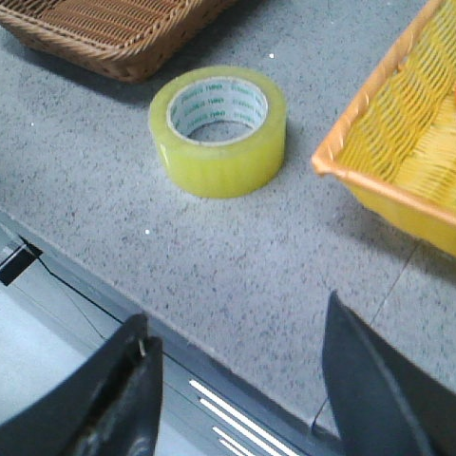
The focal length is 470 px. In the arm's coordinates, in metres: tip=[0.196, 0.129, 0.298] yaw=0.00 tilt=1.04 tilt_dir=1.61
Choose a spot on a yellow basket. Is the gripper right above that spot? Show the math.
Yellow basket: pixel (394, 147)
Spot straight below the gripper: below the picture
Gap right in the picture ≈ 0.113 m
Gap up in the picture ≈ 0.220 m
Picture right, in the arm's axes = (cos(yaw), sin(yaw)) = (cos(0.00), sin(0.00)) = (1.000, 0.000)
Picture up, in the arm's axes = (-sin(yaw), cos(yaw)) = (0.000, 1.000)
Move = gap right * picture right + gap up * picture up = 0.113 * (1.000, 0.000) + 0.220 * (0.000, 1.000) = (0.113, 0.220) m
Goal = tip + move = (0.196, 0.129) + (0.113, 0.220) = (0.309, 0.349) m
Distance to move = sqrt(0.113^2 + 0.220^2) = 0.247 m
Lined up (within 0.02 m)? 0.247 >= 0.02, so no
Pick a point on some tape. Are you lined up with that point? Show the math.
Tape: pixel (229, 168)
Spot straight below the gripper: below the picture
Gap right in the picture ≈ -0.015 m
Gap up in the picture ≈ 0.206 m
Picture right, in the arm's axes = (cos(yaw), sin(yaw)) = (cos(0.00), sin(0.00)) = (1.000, 0.000)
Picture up, in the arm's axes = (-sin(yaw), cos(yaw)) = (0.000, 1.000)
Move = gap right * picture right + gap up * picture up = -0.015 * (1.000, 0.000) + 0.206 * (0.000, 1.000) = (-0.015, 0.206) m
Goal = tip + move = (0.196, 0.129) + (-0.015, 0.206) = (0.181, 0.335) m
Distance to move = sqrt((-0.015)^2 + 0.206^2) = 0.207 m
Lined up (within 0.02 m)? 0.207 >= 0.02, so no
